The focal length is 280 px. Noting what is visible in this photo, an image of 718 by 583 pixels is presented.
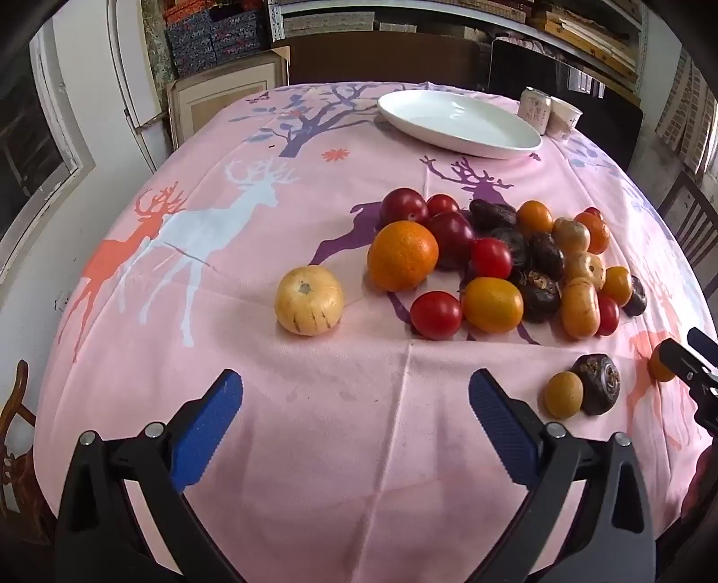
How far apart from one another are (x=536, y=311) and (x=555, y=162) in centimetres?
33.4

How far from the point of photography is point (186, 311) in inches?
6.95

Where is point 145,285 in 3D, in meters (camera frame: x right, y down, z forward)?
(-0.180, -0.008, 0.188)

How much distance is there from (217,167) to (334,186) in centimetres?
16.9

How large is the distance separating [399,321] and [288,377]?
0.08 meters

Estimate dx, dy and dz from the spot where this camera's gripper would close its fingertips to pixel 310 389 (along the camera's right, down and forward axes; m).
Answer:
(-0.025, 0.018, 0.019)

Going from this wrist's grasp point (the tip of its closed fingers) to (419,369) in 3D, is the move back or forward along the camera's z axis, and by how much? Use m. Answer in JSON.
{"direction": "forward", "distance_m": 0.023}

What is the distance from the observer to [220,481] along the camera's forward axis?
0.12m

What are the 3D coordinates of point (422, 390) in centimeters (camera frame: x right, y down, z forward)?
(3.8, 5.4, 14.7)

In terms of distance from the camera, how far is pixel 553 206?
0.811 ft

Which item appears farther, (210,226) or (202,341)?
(210,226)

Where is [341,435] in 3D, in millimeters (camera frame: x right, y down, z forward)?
(-7, 75, 134)

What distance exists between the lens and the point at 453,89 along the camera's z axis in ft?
1.66

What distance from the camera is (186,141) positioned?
0.37 meters

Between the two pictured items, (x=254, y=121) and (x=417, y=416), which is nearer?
(x=417, y=416)

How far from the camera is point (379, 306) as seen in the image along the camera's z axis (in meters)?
0.18

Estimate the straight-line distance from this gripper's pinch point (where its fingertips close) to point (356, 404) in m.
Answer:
0.03

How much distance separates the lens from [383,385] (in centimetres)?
15.0

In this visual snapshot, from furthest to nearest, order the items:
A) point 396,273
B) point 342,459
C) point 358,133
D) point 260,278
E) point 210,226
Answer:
point 358,133
point 210,226
point 260,278
point 396,273
point 342,459

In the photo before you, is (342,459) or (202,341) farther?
(202,341)

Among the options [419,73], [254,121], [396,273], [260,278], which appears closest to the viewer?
[396,273]

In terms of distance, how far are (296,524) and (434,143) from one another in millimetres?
379

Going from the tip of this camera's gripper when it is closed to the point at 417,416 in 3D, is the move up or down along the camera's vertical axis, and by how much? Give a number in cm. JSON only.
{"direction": "down", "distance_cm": 3.1}

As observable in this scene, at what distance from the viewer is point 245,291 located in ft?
0.62

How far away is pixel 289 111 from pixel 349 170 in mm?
267

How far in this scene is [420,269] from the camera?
160 mm

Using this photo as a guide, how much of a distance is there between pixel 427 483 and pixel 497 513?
4.8 cm
